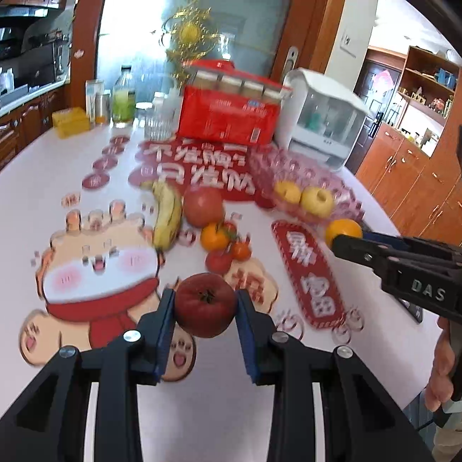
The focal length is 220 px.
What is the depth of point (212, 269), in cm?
27.3
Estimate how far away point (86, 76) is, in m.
0.501
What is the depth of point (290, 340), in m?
0.071
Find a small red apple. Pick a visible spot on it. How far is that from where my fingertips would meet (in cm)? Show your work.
Where the fingertips would meet: pixel (202, 298), depth ≈ 13.1 cm
Small red apple: pixel (205, 304), depth ≈ 10.5 cm
Ahead = object depth - fingertip depth = 10.5 - 13.1 = -2.6 cm
Right of the fingertips ≈ 0.2 cm
Down from the fingertips ≈ -0.4 cm
Distance = sqrt(ahead^2 + right^2 + down^2) = sqrt((-2.6)^2 + 0.2^2 + (-0.4)^2) = 2.6 cm
